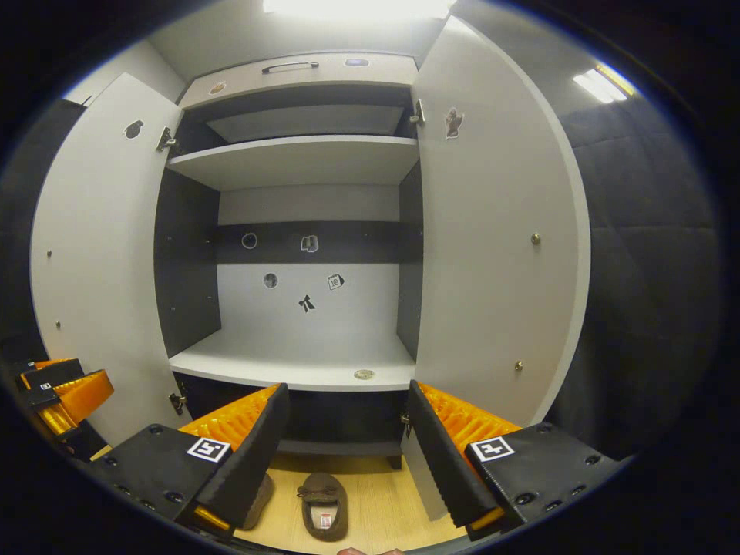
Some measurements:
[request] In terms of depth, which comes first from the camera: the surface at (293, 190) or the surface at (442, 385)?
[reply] The surface at (442, 385)
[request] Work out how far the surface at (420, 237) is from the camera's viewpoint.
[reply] About 45.6 cm
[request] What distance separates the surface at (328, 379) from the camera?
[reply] About 37.4 cm
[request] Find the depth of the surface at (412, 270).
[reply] About 51.0 cm
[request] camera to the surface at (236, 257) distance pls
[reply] About 59.2 cm
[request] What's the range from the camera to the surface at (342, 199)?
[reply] About 61.0 cm
